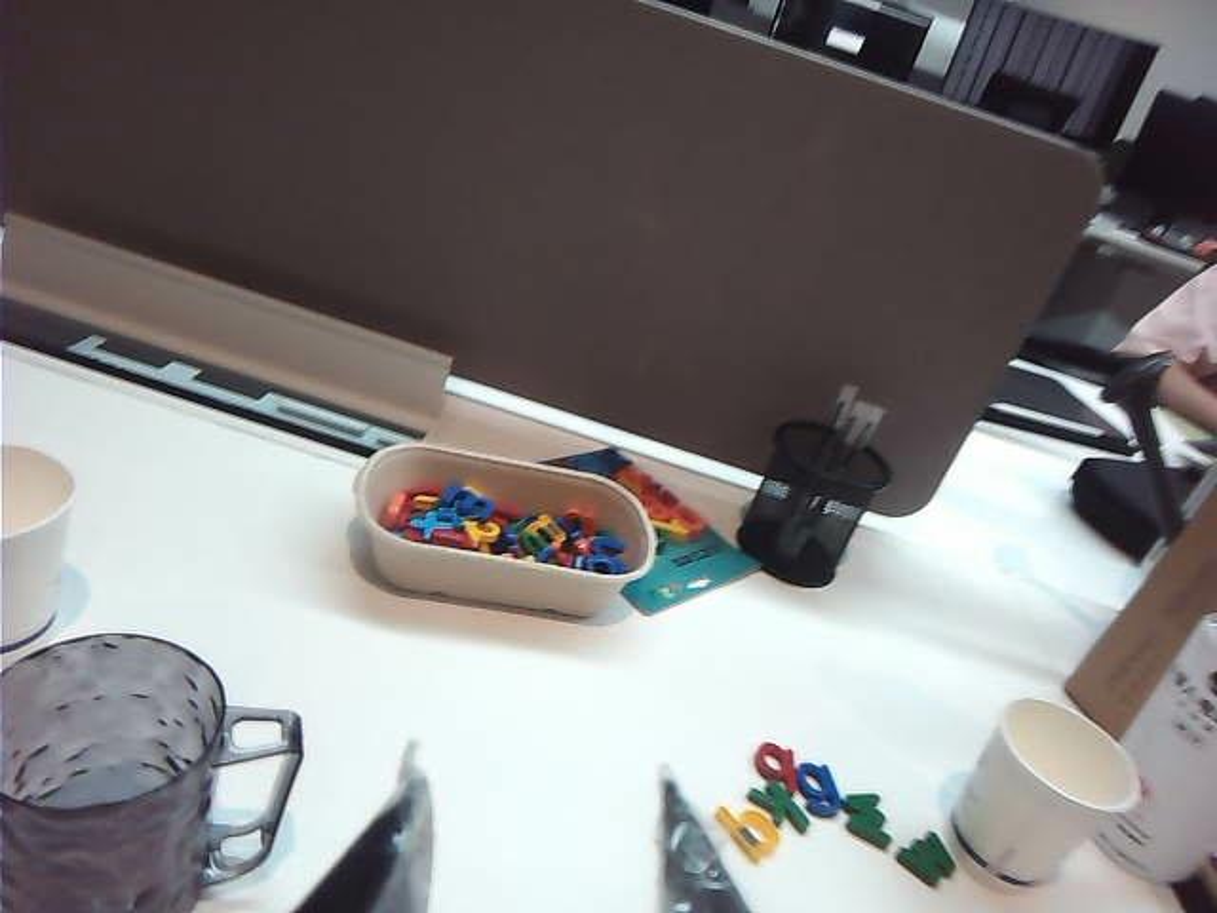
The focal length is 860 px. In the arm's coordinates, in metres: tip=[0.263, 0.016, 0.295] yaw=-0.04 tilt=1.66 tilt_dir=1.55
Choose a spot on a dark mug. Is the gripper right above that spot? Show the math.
Dark mug: at (116, 721)
Spot straight below the gripper: below the image
Offset right in the image ≈ -0.134 m
Offset up in the image ≈ 0.182 m
Image right, in the arm's axes = (cos(yaw), sin(yaw)) = (cos(-0.04), sin(-0.04)) = (0.999, -0.040)
Image up, in the arm's axes = (-sin(yaw), cos(yaw)) = (0.040, 0.999)
Move = offset right * image right + offset up * image up = -0.134 * (0.999, -0.040) + 0.182 * (0.040, 0.999) = (-0.127, 0.187) m
Target = tip + move = (0.263, 0.016) + (-0.127, 0.187) = (0.136, 0.203) m
Length of the move = sqrt((-0.127)^2 + 0.187^2) = 0.226 m
Lined up (within 0.02 m)? 0.226 >= 0.02, so no
